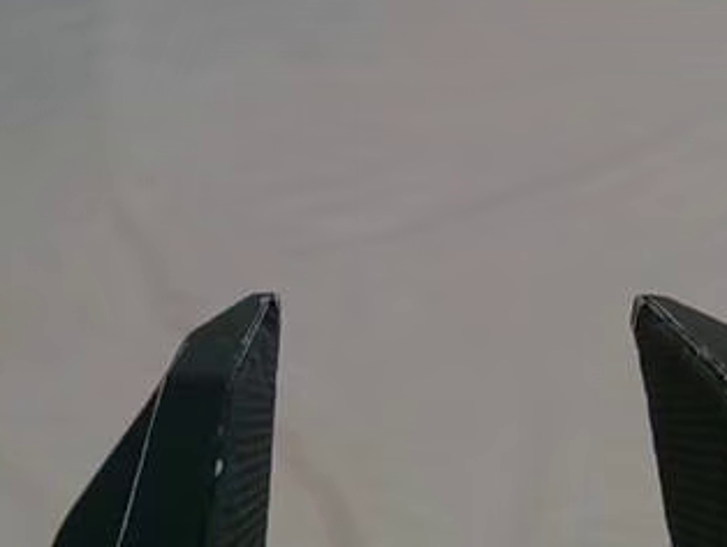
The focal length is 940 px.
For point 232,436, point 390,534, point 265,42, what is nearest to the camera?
point 232,436

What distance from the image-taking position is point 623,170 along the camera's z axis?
2.070ft

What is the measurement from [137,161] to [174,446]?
22.89 inches

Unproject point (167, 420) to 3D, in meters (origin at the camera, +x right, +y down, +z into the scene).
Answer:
(-0.017, 0.013, 0.083)

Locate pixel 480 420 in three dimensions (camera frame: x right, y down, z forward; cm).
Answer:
(6.1, 7.5, 48.9)

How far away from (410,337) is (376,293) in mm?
39

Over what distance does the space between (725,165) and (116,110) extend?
1.436 ft

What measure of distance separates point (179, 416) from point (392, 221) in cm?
51.6

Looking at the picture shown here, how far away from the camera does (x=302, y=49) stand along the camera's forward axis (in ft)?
2.47

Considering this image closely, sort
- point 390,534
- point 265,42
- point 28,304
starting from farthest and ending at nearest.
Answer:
1. point 265,42
2. point 28,304
3. point 390,534

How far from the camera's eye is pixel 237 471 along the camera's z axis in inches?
3.34

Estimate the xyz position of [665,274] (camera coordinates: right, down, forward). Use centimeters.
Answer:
(18.3, 0.0, 56.1)

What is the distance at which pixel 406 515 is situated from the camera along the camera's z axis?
0.45 m

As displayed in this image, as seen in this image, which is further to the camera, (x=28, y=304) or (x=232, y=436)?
(x=28, y=304)

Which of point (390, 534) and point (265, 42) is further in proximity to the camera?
point (265, 42)

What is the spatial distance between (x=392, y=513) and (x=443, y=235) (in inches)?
7.65

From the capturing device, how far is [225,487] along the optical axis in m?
0.08

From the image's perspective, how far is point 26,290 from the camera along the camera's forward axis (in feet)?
1.82

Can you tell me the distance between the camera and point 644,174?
2.056 ft

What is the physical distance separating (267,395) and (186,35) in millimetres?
709

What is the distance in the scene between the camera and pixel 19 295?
55.4 centimetres

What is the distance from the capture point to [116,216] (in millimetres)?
598
